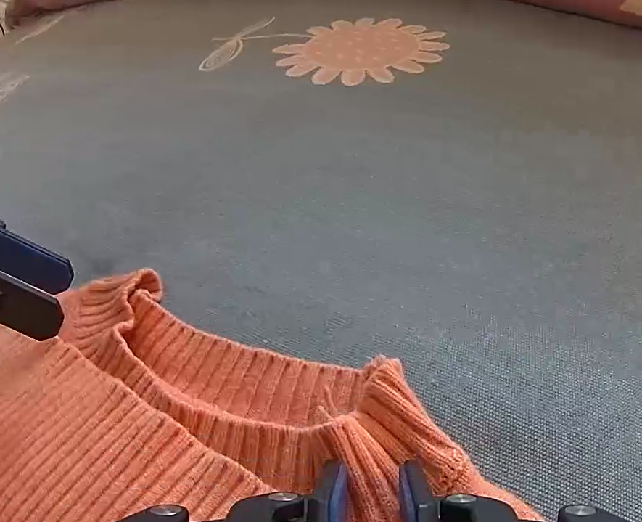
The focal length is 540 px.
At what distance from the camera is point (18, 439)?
0.193 m

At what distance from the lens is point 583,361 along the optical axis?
19.0cm

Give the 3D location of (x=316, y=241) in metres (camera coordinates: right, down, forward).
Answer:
(-0.002, -0.010, 0.270)

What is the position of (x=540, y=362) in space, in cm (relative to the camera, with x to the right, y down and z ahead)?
(8.4, 3.8, 19.4)

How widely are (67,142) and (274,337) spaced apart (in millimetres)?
320

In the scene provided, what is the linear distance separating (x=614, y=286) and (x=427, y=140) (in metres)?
0.150

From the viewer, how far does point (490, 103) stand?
1.126ft

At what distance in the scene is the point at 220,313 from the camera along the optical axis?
0.246 m

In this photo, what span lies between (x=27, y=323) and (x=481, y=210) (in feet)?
0.704

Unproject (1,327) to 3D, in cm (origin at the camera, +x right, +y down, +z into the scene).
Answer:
(-18.0, 3.0, 26.4)

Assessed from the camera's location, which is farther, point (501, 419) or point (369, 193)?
point (369, 193)

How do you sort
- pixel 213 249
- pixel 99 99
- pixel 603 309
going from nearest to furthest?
pixel 603 309 → pixel 213 249 → pixel 99 99

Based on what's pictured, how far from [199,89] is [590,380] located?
1.249 ft

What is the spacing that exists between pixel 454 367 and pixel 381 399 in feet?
0.129

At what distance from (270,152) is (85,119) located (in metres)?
0.231

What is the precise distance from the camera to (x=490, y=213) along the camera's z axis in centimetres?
26.1

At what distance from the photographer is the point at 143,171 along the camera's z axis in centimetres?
35.9

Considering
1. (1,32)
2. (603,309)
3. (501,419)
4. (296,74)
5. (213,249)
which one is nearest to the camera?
(501,419)

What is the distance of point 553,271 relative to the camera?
0.226 m

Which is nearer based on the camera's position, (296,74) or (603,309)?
(603,309)

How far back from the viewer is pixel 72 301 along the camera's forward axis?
0.886ft

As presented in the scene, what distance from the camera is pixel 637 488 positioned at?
0.149 meters

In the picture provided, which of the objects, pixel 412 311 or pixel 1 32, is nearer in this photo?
pixel 412 311
